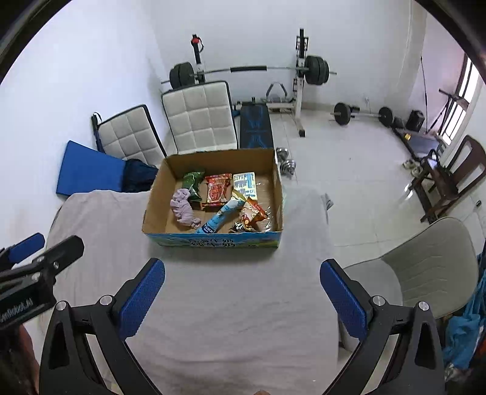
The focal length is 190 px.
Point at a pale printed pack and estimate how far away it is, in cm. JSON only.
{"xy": [245, 183], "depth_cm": 51.7}
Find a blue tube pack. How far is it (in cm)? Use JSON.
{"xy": [223, 215], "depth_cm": 47.6}
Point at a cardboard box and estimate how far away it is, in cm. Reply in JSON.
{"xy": [153, 194], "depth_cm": 47.8}
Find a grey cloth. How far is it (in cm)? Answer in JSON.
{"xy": [219, 298], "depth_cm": 40.8}
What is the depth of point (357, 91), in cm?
174.3
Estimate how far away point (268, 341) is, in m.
0.344
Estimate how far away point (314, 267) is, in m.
0.443
